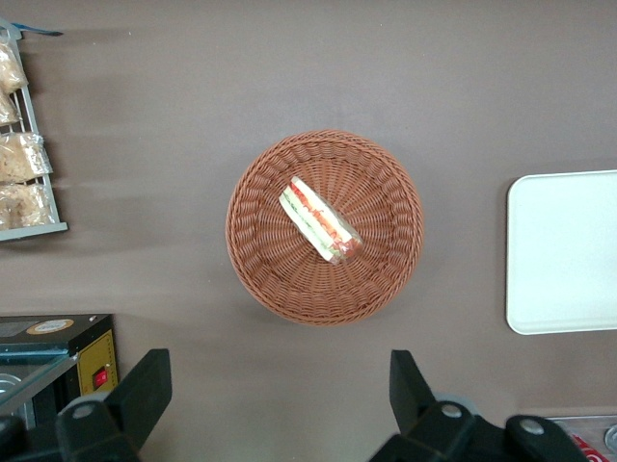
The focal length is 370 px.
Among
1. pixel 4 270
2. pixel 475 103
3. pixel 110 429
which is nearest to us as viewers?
pixel 110 429

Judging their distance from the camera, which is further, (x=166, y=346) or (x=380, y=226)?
(x=166, y=346)

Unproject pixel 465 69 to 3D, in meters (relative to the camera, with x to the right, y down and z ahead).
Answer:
(0.238, -0.258, 0.575)

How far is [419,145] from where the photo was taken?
0.592 m

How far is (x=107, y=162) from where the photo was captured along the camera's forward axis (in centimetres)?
59.9

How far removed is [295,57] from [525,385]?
0.672 meters

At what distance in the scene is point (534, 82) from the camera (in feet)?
1.892

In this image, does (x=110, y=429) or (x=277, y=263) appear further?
(x=277, y=263)

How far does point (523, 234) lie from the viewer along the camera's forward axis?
60.8 centimetres

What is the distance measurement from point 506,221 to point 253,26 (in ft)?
1.662

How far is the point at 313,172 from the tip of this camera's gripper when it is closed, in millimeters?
449

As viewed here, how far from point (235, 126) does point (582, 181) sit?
0.561 metres

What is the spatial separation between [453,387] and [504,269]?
0.733 ft

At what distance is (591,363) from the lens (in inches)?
25.13

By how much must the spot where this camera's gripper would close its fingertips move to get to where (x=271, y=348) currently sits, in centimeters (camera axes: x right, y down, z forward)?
(-5.6, 14.2, 47.8)

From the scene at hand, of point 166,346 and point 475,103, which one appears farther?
point 166,346

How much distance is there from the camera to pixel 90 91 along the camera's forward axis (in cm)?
58.4

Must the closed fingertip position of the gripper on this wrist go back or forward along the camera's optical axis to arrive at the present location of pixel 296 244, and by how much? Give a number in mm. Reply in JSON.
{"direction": "forward", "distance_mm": 440}

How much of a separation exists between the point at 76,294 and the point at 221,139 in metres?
0.361

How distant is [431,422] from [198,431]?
0.680m

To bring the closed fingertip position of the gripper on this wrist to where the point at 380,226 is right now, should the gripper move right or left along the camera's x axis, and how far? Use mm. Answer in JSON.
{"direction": "right", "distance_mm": 122}

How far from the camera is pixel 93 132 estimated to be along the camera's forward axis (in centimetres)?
59.3

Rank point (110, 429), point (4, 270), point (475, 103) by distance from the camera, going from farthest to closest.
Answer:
point (4, 270), point (475, 103), point (110, 429)

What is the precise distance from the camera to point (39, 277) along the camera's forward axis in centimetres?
62.7

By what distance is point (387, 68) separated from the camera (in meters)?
0.576

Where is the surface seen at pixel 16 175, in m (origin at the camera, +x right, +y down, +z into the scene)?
(-0.448, -0.092, 0.566)

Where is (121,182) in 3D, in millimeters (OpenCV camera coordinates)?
(-307, -87, 604)
